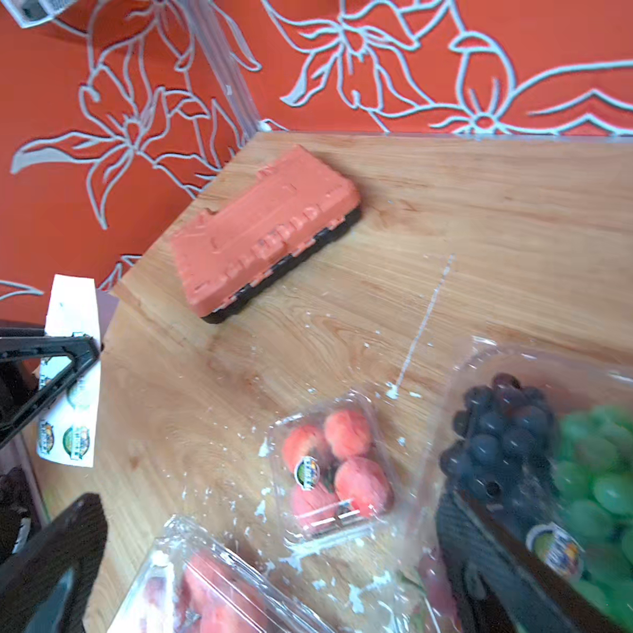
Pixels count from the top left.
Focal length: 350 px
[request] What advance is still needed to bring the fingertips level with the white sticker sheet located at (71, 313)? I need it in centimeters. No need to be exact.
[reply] Around 15 cm forward.
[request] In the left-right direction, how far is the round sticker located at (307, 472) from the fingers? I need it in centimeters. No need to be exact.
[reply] Approximately 3 cm to the right.
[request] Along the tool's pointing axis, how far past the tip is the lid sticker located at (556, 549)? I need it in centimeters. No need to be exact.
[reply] 4 cm from the fingertips.
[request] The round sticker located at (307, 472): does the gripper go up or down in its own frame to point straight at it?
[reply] The gripper should go down.
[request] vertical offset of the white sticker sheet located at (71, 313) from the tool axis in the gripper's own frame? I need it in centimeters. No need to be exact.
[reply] You'd move 2 cm down.
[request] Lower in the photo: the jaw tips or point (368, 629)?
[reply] Point (368, 629) is lower in the photo.
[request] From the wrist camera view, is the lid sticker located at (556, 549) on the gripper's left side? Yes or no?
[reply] no
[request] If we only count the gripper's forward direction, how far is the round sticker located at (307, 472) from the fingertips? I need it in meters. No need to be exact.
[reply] Approximately 0.14 m.
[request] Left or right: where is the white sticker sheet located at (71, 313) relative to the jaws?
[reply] The answer is left.
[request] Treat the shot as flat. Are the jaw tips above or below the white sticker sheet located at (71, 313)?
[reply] The jaw tips appear below the white sticker sheet located at (71, 313) in the shot.
